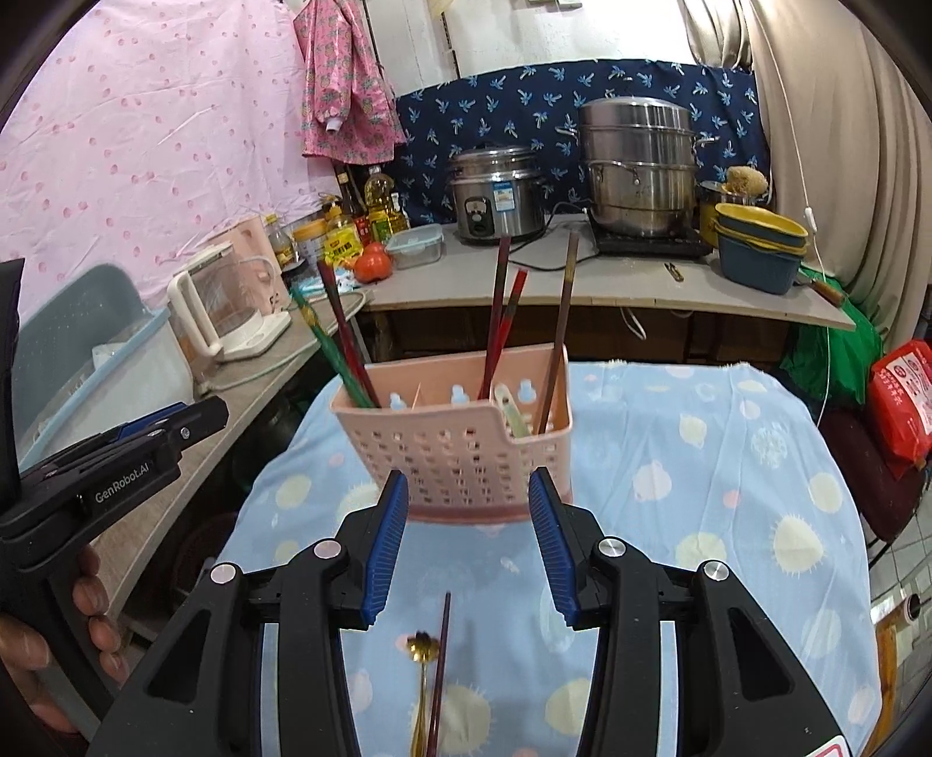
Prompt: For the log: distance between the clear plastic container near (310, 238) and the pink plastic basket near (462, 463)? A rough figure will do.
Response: 864 mm

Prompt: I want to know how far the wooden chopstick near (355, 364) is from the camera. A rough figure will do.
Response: 305 mm

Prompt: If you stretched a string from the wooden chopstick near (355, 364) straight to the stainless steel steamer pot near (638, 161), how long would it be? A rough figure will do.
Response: 692 mm

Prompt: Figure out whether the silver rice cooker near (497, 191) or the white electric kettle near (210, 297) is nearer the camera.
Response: the white electric kettle

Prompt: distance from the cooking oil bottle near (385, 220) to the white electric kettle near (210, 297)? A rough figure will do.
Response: 582 mm

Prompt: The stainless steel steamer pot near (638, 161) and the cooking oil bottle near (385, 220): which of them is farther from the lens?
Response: the cooking oil bottle

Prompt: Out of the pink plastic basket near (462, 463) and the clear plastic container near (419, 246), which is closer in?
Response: the pink plastic basket

